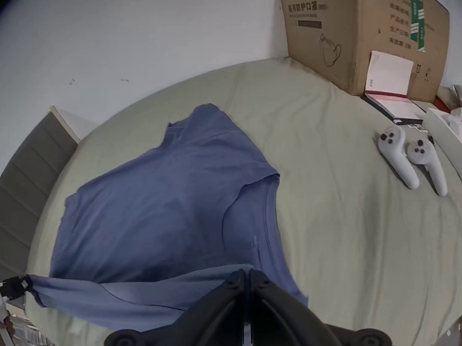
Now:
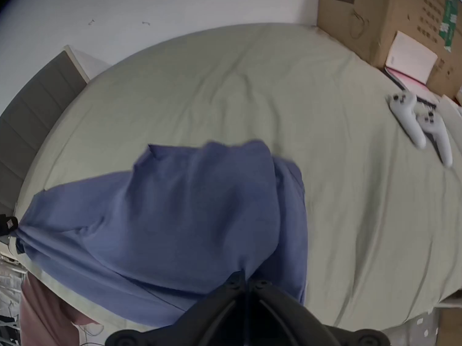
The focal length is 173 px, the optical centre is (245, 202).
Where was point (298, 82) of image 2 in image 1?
[284, 150]
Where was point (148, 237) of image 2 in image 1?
hidden
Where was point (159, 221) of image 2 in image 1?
hidden
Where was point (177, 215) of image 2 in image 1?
hidden
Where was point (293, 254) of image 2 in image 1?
out of view
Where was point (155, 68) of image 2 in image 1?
[140, 138]
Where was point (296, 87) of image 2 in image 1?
[283, 158]
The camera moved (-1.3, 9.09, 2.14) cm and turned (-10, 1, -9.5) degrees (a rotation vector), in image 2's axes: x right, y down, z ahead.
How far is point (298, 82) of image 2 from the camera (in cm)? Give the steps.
Same point in image 1: (284, 150)
Lens distortion: too large to triangulate
Estimated depth ≈ 26.7 cm
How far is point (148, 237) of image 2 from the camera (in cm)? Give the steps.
Same point in image 1: hidden, so can't triangulate
Estimated depth ≈ 16.0 cm
